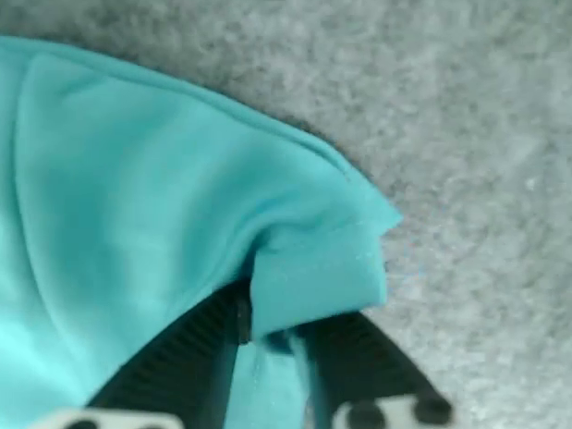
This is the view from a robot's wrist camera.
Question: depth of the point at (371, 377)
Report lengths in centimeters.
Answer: 8.8 centimeters

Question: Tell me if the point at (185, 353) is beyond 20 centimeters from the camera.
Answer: no

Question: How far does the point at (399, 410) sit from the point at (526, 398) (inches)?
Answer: 4.7 inches

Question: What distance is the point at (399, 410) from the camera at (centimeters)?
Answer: 7.6 centimeters

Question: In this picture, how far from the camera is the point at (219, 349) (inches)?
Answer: 3.9 inches

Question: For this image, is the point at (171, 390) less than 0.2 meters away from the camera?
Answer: yes

